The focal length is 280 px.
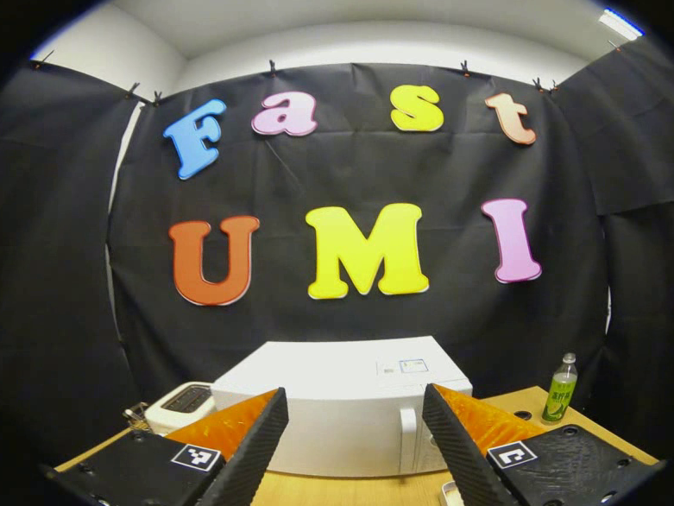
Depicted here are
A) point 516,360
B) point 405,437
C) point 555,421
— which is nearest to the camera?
point 405,437

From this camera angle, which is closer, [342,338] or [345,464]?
[345,464]

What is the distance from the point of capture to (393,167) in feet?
2.567

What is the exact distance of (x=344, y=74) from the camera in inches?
32.29

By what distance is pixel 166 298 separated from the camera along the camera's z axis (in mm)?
716

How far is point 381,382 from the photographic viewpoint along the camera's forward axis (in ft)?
1.112

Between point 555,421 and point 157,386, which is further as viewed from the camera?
point 157,386

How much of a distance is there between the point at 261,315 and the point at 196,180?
52.1 cm

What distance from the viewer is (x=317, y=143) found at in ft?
2.607

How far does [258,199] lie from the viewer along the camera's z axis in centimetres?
77.7

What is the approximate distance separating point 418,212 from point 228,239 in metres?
0.558

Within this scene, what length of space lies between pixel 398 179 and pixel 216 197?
55.2cm

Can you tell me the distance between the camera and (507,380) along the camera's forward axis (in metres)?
0.642

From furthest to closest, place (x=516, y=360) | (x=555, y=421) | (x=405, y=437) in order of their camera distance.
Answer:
(x=516, y=360)
(x=555, y=421)
(x=405, y=437)

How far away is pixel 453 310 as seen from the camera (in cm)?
70.4

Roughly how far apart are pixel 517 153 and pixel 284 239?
2.760ft

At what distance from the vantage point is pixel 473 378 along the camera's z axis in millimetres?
659

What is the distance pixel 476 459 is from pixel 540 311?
83.1 cm

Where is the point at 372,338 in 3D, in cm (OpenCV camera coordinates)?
(9.6, 26.9, 72.9)

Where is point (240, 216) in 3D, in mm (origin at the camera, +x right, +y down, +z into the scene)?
(-283, -124, 766)

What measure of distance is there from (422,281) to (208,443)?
28.46 inches

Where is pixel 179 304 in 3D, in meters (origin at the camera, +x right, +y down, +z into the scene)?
(-0.479, 0.165, 0.720)

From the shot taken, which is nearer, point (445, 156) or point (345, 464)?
point (345, 464)
